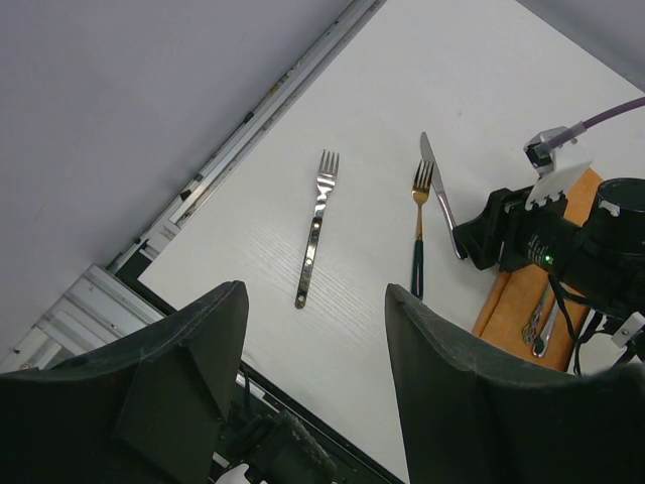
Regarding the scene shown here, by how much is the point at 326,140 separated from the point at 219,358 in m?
0.46

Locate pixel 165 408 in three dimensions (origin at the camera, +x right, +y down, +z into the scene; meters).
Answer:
(-0.032, 0.033, 0.078)

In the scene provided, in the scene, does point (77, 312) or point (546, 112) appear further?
point (546, 112)

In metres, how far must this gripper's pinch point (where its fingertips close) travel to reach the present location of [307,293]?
0.34

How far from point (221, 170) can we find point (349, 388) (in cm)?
32.7

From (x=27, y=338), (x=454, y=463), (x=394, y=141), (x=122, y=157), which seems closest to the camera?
(x=454, y=463)

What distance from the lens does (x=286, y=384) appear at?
1.511ft

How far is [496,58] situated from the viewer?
1.994 feet

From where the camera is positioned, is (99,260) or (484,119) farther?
(484,119)

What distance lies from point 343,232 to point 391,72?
0.847 feet

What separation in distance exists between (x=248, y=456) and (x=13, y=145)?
11.58 inches

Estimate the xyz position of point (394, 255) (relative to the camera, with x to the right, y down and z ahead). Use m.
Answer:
(0.088, 0.012, 0.513)

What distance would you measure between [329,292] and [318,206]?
11.1 cm

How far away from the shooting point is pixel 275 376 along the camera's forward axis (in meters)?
0.46

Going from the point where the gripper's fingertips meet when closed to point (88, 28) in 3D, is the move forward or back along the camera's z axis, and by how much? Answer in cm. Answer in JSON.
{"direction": "forward", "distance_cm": 11.5}

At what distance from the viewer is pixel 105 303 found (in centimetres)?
45.5

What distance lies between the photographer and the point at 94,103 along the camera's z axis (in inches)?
12.20

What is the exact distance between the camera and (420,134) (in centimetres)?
55.9

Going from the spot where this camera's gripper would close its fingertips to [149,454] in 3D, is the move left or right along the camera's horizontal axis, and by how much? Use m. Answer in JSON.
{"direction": "left", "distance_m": 0.029}

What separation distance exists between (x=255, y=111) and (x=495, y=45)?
15.33 inches

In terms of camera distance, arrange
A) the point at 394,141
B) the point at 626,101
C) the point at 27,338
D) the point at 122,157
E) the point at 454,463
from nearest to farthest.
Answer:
1. the point at 454,463
2. the point at 122,157
3. the point at 27,338
4. the point at 394,141
5. the point at 626,101

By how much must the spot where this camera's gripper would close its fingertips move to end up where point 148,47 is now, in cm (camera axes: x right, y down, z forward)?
(-14.3, -18.0, 17.3)

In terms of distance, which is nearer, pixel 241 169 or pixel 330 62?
pixel 241 169

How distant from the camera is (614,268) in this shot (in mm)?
337

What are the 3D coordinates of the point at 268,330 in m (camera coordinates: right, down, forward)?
(-0.070, 0.101, 0.472)

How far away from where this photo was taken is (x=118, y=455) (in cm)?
6.6

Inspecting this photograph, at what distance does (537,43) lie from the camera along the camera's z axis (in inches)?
24.62
